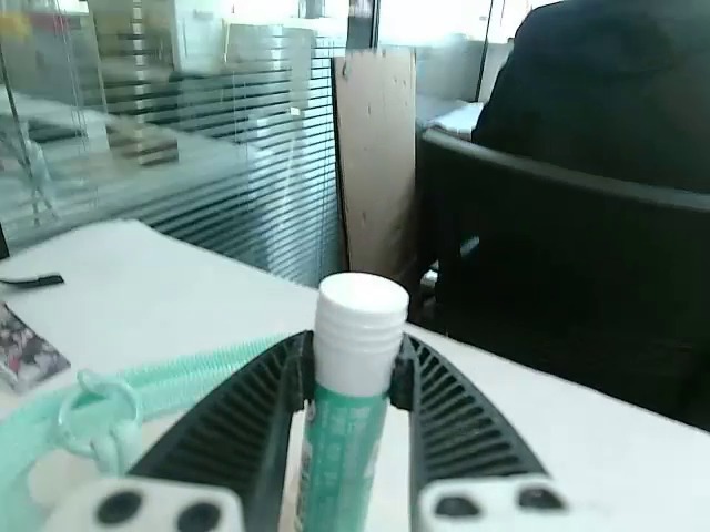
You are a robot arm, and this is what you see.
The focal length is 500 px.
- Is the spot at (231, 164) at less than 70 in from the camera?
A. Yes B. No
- A
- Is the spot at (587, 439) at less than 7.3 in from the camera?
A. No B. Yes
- A
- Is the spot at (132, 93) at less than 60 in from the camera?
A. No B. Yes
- B
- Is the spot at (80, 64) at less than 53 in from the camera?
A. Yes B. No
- A
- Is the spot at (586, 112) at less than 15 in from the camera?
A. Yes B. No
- B
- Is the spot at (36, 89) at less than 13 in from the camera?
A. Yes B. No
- B
